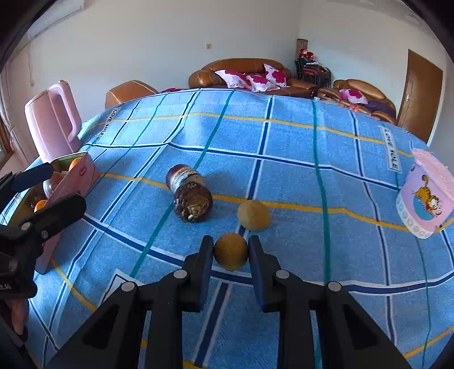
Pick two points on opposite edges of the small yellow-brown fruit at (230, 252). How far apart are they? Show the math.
True size ≈ 2.6 cm
Endpoints: (227, 270), (234, 232)
Size in pixels = √((234 − 227)² + (270 − 232)²) = 39 px
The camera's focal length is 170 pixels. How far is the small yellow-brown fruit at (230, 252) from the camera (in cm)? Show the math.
Depth = focal length × true size / size in pixels = 170 × 2.6 / 39 = 11.3 cm
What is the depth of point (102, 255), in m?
0.131
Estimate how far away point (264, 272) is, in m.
0.080
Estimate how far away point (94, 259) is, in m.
0.127
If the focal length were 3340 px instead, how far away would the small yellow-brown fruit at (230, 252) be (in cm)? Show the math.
Depth = focal length × true size / size in pixels = 3340 × 2.6 / 39 = 222.7 cm
